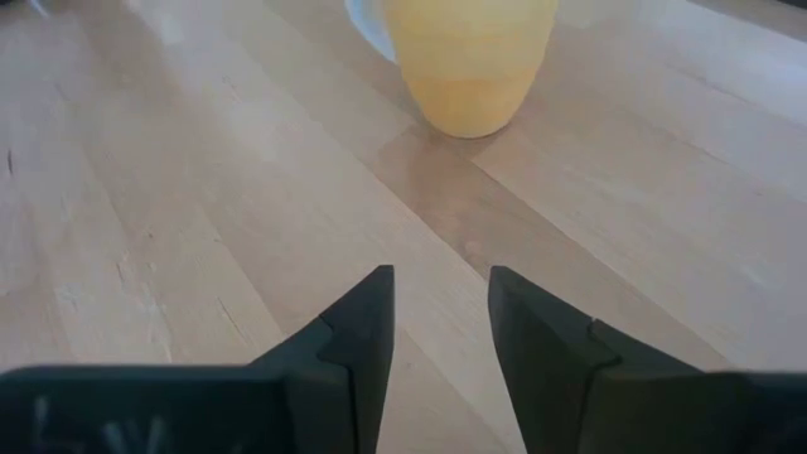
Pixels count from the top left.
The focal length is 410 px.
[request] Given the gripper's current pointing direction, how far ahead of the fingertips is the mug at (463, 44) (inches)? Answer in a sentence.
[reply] Measured along the approach axis, the fingertips are short of the mug at (463, 44) by 4.1 inches.
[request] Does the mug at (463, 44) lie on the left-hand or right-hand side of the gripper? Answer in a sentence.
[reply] Relative to the gripper, the mug at (463, 44) is on the right.
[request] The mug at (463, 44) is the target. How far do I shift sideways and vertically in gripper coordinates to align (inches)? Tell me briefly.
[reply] You'd move 0.6 inches to the right and 2.7 inches up.
